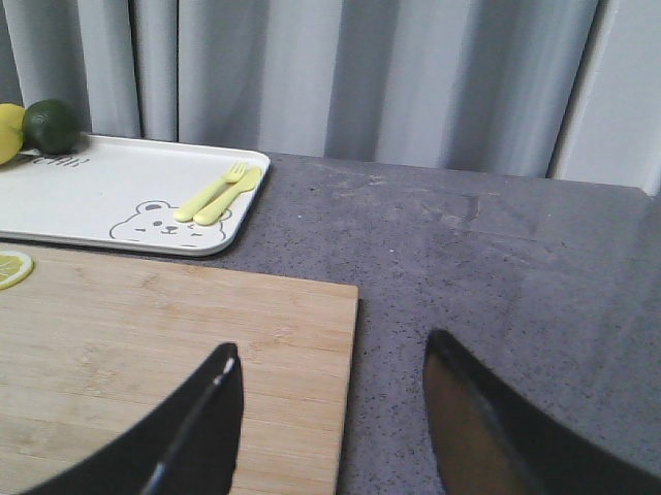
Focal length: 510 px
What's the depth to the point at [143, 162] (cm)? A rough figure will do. That's 67 cm.
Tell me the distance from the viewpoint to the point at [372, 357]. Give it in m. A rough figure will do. Approximately 0.38 m.
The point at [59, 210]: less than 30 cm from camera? nope
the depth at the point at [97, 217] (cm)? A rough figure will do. 54 cm, roughly.
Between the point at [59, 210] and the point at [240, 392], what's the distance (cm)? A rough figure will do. My estimate is 51 cm.
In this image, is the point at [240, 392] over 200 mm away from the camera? nope
